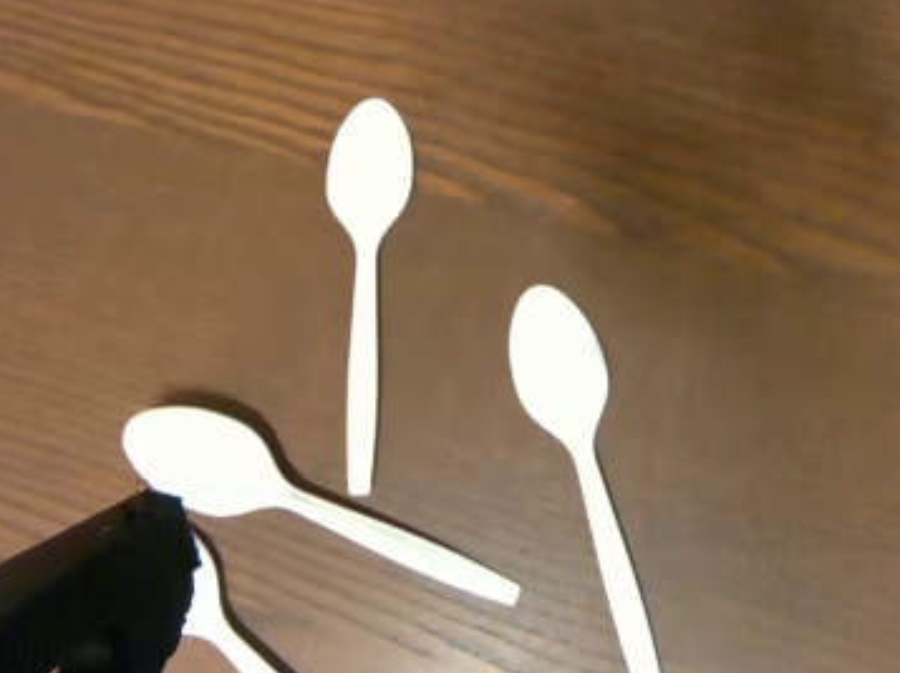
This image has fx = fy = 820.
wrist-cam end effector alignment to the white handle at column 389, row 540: 7.0cm to the left, 17.5cm down
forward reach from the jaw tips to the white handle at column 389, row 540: 16.9cm
